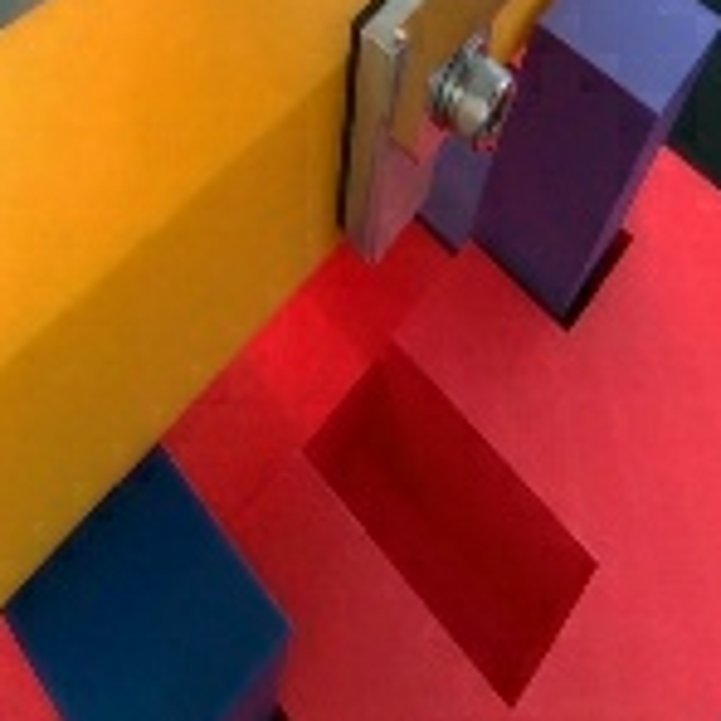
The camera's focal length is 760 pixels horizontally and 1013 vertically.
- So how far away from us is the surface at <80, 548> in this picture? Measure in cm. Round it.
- 11 cm.
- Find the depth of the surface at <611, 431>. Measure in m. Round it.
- 0.20 m.
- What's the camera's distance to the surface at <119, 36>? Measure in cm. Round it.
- 10 cm.
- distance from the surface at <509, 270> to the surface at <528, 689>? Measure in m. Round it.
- 0.08 m.
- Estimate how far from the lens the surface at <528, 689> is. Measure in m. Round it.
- 0.17 m.
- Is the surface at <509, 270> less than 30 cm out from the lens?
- Yes.
